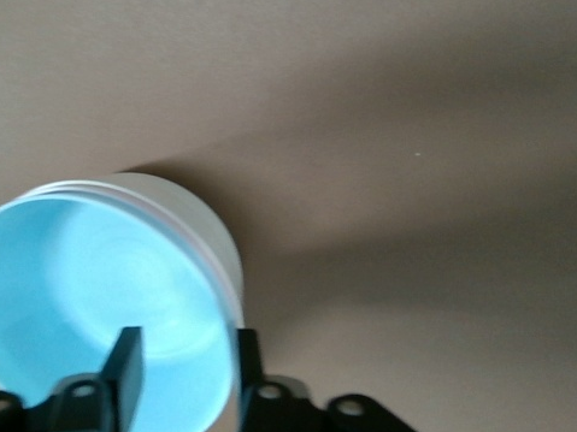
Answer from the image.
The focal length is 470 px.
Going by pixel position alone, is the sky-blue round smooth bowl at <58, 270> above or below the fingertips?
above
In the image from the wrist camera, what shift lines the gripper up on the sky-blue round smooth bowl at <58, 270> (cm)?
6.7 to the left and 1.3 up
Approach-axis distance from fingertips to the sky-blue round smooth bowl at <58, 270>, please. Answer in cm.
6.3
